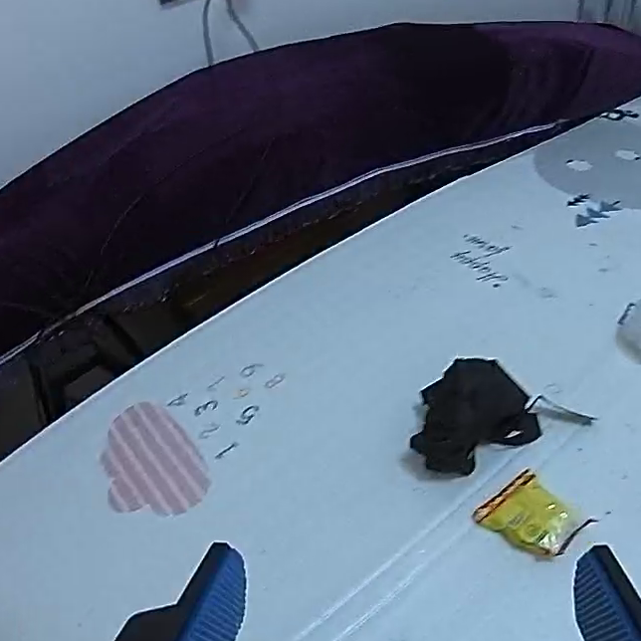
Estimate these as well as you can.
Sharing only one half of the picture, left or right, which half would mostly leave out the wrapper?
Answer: left
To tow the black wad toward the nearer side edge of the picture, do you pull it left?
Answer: no
